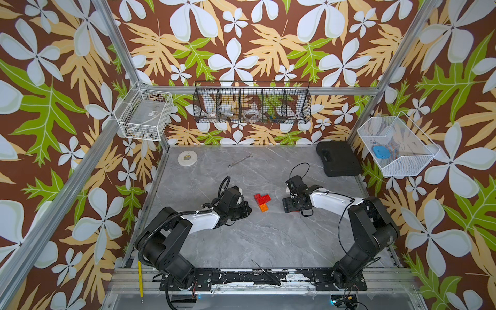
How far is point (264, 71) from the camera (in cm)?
88.7
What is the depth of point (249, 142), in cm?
125.7
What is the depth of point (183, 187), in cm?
103.6
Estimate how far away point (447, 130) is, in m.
0.627
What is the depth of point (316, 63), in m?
0.866
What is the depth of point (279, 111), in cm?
101.8
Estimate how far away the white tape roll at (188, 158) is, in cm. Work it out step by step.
Real span ≈ 12.7 cm
Edge pixels: (177, 158), (198, 158)
Span in the image = 198 − 177 = 21 px
Focal length ≈ 190 px
Depth = focal length × real span ÷ span in the image = 190 × 12.7 ÷ 21 = 114.9 cm
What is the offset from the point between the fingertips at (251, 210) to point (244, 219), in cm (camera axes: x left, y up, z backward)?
3.3, -4.9, -0.9
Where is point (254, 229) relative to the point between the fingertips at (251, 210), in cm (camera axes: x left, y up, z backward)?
-1.7, -8.8, 2.1
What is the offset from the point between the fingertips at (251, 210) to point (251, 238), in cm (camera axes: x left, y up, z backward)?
-0.1, -11.7, 4.5
